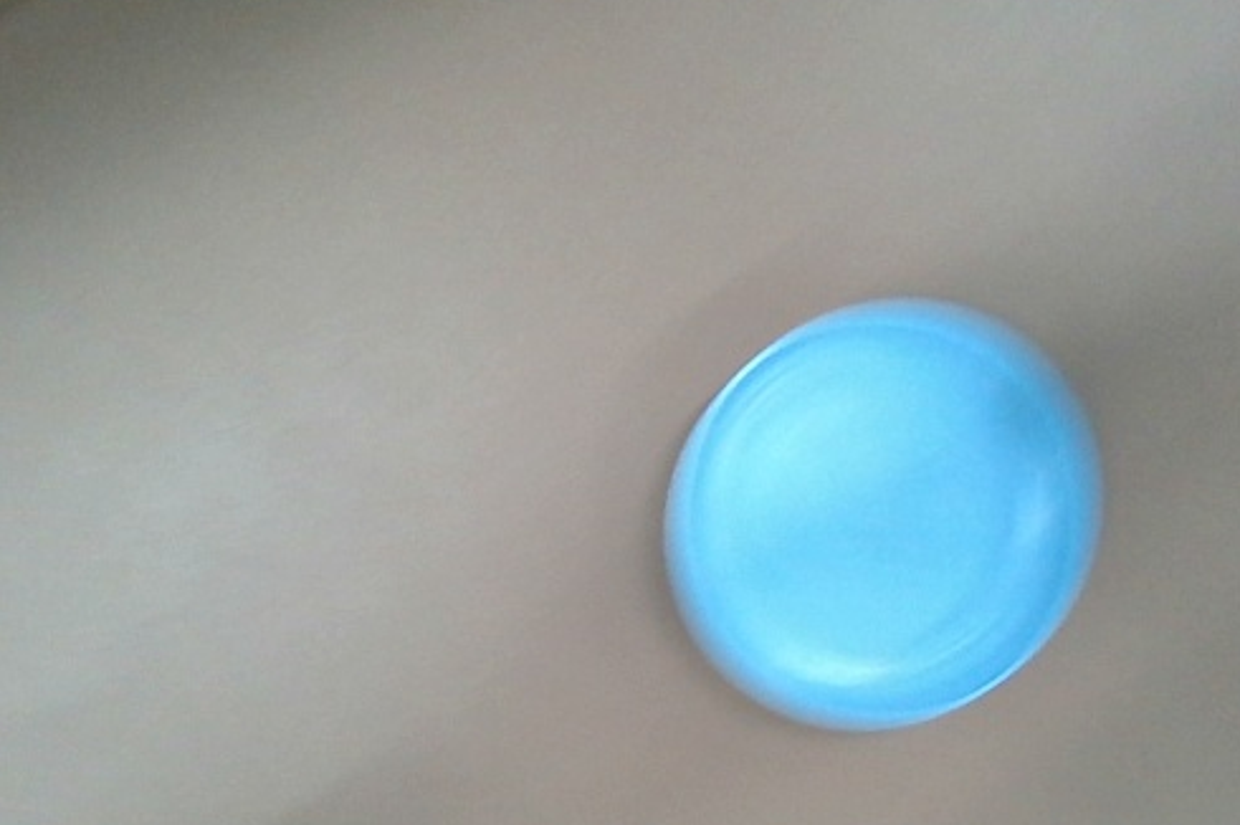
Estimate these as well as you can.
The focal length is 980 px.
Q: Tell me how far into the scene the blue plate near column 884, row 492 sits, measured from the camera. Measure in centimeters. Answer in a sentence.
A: Its depth is about 47.4cm.
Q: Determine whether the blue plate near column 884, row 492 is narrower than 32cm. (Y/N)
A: Y
